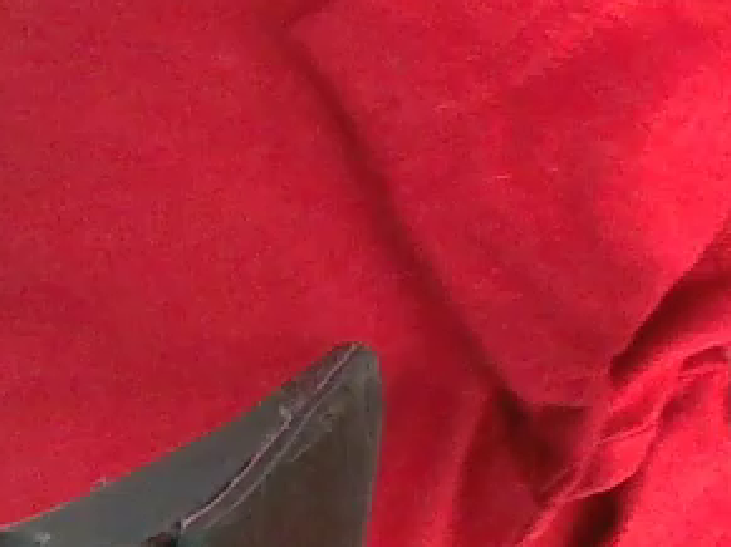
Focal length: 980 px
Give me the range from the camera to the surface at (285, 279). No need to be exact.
Approx. 166 mm.
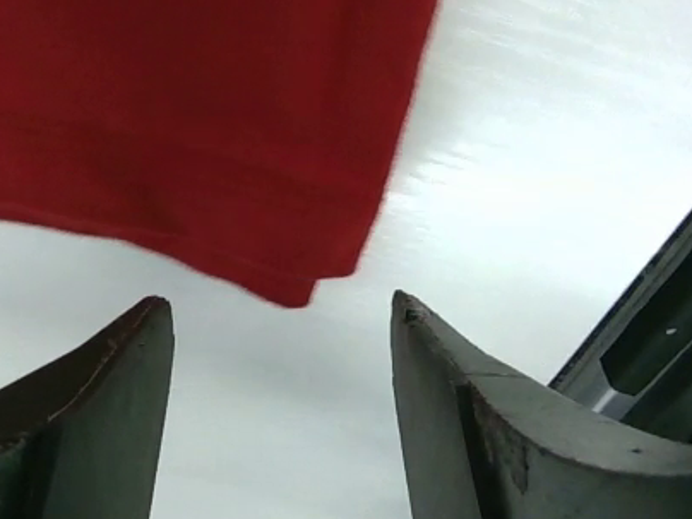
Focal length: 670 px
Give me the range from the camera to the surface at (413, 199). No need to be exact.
Approx. 172 mm.
